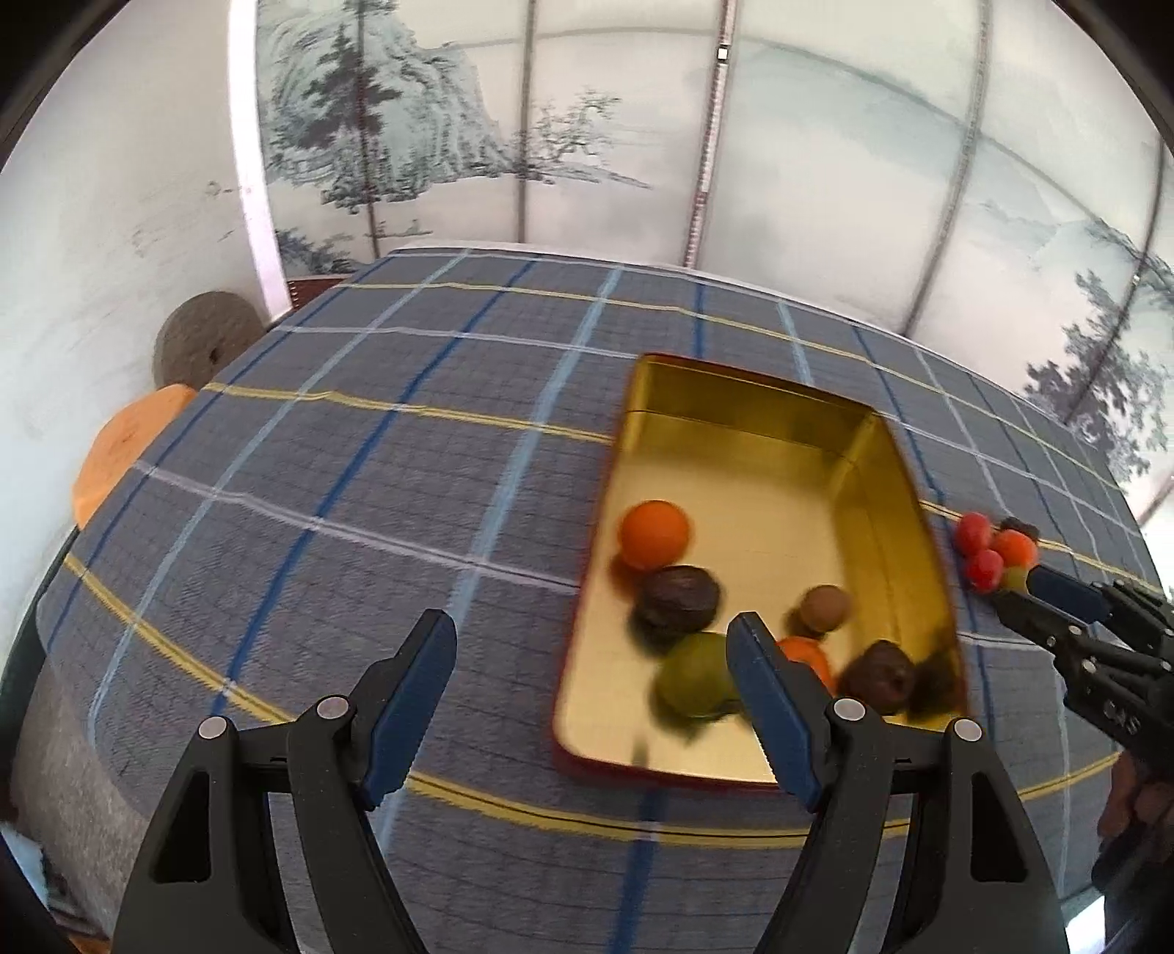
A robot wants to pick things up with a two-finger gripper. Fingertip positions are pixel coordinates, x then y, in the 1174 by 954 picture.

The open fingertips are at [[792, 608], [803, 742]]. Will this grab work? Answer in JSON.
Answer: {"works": false, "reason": "finger_hits_object"}

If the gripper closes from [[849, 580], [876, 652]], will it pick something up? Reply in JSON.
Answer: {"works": false, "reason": "misses"}

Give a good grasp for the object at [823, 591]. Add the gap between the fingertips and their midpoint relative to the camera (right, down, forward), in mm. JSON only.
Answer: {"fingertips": [[809, 574], [828, 665]], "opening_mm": 53, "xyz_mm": [118, 62, 202]}

